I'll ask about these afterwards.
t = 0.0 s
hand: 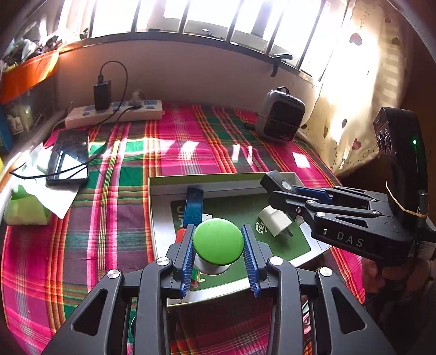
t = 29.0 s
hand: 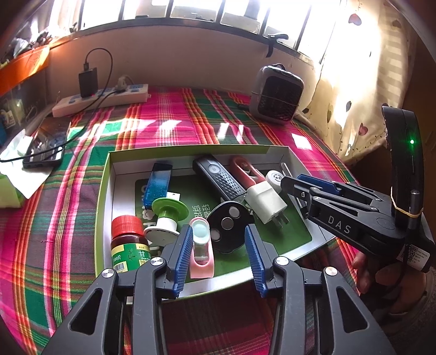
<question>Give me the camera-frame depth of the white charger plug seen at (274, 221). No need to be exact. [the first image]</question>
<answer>The white charger plug seen at (274, 221) appears at a camera distance of 8 inches.</answer>
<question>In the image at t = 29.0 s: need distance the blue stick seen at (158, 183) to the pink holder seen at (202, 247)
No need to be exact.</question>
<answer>Measured in 3D, the distance from the blue stick seen at (158, 183) to the pink holder seen at (202, 247) is 3 inches.</answer>
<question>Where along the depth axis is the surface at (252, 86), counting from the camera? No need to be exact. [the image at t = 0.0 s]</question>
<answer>The camera sees the surface at (252, 86) at a depth of 19 inches.</answer>
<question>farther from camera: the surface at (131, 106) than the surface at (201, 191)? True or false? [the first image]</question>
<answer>true</answer>
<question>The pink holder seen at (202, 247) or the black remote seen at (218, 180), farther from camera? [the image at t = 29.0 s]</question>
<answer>From the camera's viewpoint, the farther of the pink holder seen at (202, 247) and the black remote seen at (218, 180) is the black remote.</answer>
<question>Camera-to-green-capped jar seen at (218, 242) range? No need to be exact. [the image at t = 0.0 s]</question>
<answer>Looking through the camera, the green-capped jar seen at (218, 242) is about 4 inches away.</answer>
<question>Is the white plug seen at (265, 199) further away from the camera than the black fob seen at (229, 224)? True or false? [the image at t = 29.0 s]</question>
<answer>true</answer>
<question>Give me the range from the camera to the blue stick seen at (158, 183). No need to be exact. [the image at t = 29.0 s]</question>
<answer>Measured from the camera, the blue stick seen at (158, 183) is 6 inches away.</answer>
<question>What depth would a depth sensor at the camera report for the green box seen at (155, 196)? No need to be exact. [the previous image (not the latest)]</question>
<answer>Along the camera's viewing axis, the green box seen at (155, 196) is 8 inches out.</answer>
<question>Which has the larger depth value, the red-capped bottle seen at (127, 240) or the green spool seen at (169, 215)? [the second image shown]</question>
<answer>Comparing the red-capped bottle seen at (127, 240) with the green spool seen at (169, 215), the object at greater depth is the green spool.</answer>
